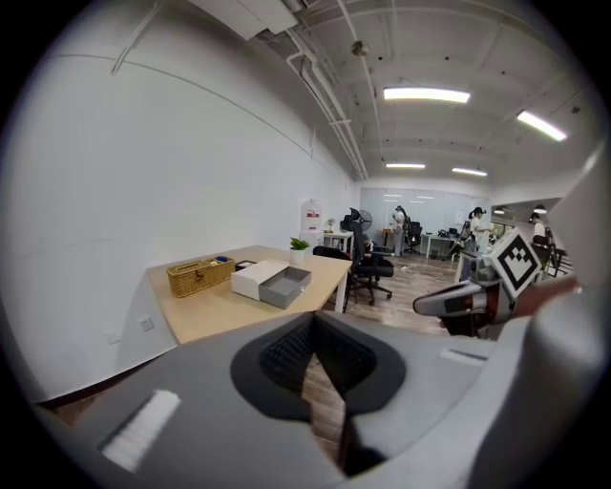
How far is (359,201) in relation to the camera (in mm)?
5185

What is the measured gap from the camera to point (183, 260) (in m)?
0.851

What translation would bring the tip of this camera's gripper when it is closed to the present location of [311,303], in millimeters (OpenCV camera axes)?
(14, 164, 391)

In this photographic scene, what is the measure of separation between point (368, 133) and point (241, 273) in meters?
4.886

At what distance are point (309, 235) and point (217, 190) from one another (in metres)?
1.423

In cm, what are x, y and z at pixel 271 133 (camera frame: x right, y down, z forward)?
(-40.2, -130.8, 142.6)

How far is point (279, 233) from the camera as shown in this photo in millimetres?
1816

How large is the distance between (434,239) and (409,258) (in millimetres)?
1104

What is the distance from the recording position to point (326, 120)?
2658mm

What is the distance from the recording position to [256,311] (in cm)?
42.7

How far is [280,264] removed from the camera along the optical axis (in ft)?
2.276

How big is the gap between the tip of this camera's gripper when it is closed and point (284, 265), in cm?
58.6

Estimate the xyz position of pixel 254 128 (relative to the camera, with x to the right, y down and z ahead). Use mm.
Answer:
(-533, -1203, 1210)

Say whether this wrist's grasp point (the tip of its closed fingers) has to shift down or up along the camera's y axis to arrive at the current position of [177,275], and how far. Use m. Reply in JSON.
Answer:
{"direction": "down", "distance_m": 0.063}

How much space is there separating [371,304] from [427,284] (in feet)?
4.647

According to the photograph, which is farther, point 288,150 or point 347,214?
point 347,214

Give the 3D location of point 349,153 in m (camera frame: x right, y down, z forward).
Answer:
(1.100, -2.258, 3.144)

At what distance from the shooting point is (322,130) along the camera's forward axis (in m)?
2.533

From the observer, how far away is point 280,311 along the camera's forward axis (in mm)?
437

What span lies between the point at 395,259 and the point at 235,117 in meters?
4.417

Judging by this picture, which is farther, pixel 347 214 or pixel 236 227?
pixel 347 214

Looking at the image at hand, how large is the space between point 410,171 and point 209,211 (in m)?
5.815

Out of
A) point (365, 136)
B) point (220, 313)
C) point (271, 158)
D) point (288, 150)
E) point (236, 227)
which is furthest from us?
point (365, 136)

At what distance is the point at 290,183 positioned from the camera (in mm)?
1896

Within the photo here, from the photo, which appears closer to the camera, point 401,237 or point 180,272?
point 180,272

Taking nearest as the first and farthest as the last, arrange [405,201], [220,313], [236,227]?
1. [220,313]
2. [236,227]
3. [405,201]

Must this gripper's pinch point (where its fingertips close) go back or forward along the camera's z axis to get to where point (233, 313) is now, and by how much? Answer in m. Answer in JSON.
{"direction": "forward", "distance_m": 0.290}
